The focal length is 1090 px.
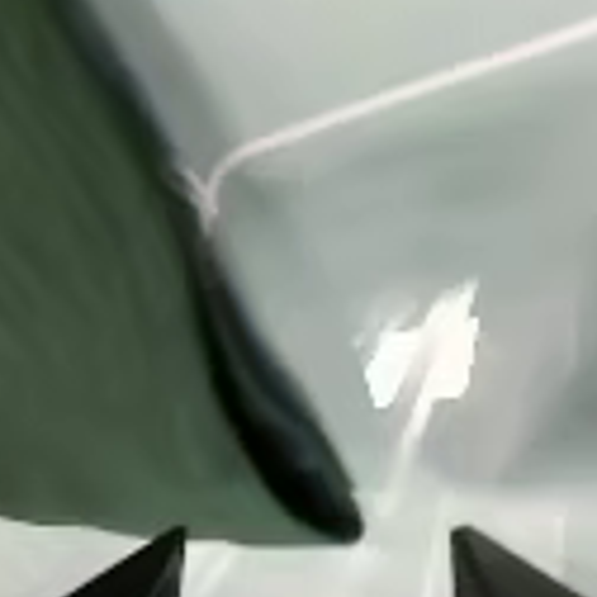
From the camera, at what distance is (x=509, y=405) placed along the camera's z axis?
0.17 meters

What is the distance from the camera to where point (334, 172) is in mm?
153

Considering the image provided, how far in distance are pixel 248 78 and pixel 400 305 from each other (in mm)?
41

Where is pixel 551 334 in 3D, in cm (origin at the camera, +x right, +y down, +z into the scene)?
(3.6, 0.5, 15.3)

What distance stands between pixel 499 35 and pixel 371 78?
0.02 meters

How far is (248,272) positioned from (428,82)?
2.04 inches

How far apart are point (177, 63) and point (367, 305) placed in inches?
1.80

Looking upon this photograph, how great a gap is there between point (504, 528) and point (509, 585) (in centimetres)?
2.3

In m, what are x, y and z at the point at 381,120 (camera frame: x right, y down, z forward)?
(0.011, -0.023, 0.144)

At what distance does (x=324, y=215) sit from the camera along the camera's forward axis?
15.9 centimetres

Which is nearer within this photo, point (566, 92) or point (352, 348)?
point (566, 92)

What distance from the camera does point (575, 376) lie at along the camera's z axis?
6.14 inches

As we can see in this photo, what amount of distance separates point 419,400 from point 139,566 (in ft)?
0.17

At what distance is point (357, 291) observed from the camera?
0.546 ft

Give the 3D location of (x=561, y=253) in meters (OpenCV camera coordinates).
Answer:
(0.035, -0.006, 0.143)

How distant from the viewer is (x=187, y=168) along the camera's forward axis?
0.17 m

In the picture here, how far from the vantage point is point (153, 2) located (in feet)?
0.49

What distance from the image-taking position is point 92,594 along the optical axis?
15.8 cm

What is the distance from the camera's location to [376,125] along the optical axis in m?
0.14

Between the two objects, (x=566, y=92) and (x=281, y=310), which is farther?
(x=281, y=310)
